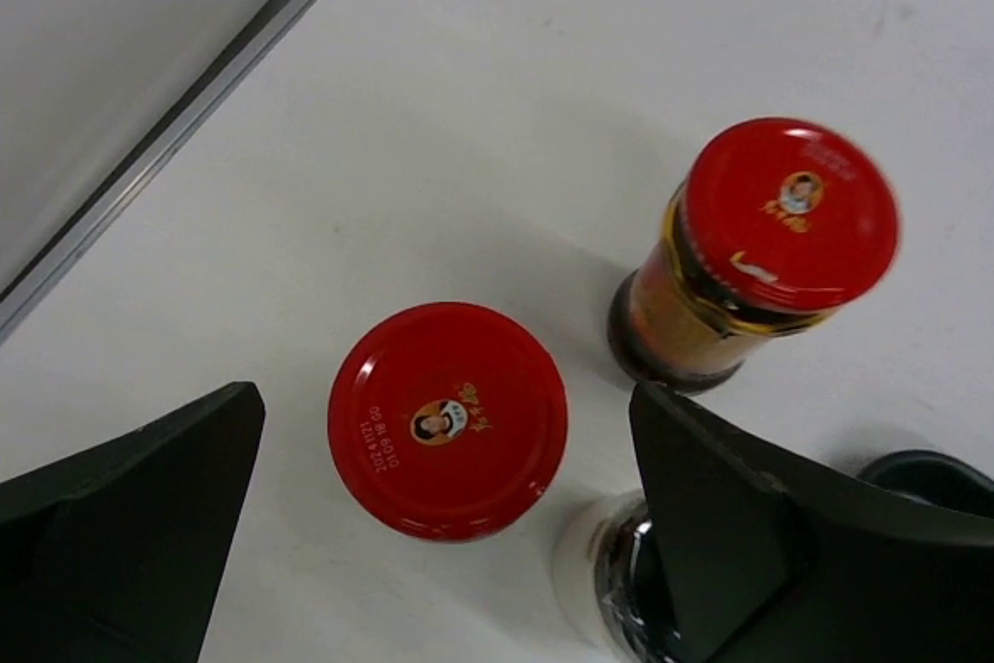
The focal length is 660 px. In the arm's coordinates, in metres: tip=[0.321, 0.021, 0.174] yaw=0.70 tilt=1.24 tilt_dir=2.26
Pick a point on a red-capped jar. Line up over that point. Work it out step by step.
Red-capped jar: pixel (779, 229)
Spot straight below the gripper: (441, 426)
Gap right in the picture ≈ 0.101 m
Gap up in the picture ≈ 0.060 m
Picture right, in the arm's axes = (cos(yaw), sin(yaw)) = (cos(0.70), sin(0.70)) = (0.765, 0.644)
Picture up, in the arm's axes = (-sin(yaw), cos(yaw)) = (-0.644, 0.765)
Move = gap right × picture right + gap up × picture up = 0.101 × (0.765, 0.644) + 0.060 × (-0.644, 0.765) = (0.039, 0.111) m
Goal = tip + move = (0.321, 0.021) + (0.039, 0.111) = (0.360, 0.132) m
Distance to move = √(0.039² + 0.111²) = 0.118 m
Lined up before the move (within 0.02 m)? 0.118 ≥ 0.02, so no
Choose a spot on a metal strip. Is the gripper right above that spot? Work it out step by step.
Metal strip: pixel (56, 256)
Spot straight below the gripper: (441, 426)
Gap right in the picture ≈ -0.205 m
Gap up in the picture ≈ 0.120 m
Picture right, in the arm's axes = (cos(yaw), sin(yaw)) = (cos(0.70), sin(0.70)) = (0.765, 0.644)
Picture up, in the arm's axes = (-sin(yaw), cos(yaw)) = (-0.644, 0.765)
Move = gap right × picture right + gap up × picture up = -0.205 × (0.765, 0.644) + 0.120 × (-0.644, 0.765) = (-0.234, -0.040) m
Goal = tip + move = (0.321, 0.021) + (-0.234, -0.040) = (0.087, -0.019) m
Distance to move = √((-0.234)² + (-0.040)²) = 0.237 m
Lined up (within 0.02 m)? 0.237 ≥ 0.02, so no
